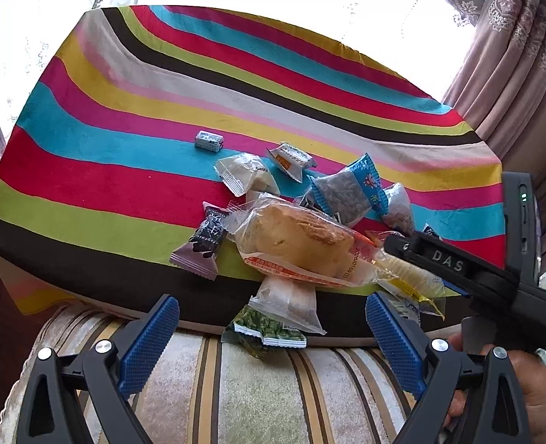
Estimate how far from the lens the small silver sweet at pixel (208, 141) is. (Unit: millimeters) Depth: 283 millimeters.
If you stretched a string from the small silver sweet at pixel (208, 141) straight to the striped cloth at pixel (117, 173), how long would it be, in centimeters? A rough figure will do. It comes to 12 centimeters.
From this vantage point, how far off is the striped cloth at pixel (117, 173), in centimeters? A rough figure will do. Maybe 23 centimeters.
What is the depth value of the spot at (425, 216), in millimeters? Looks like 363 millimeters.
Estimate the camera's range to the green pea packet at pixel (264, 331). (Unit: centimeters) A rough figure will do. It's roughly 14 centimeters from the lens.
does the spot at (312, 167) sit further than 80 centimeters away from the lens No.
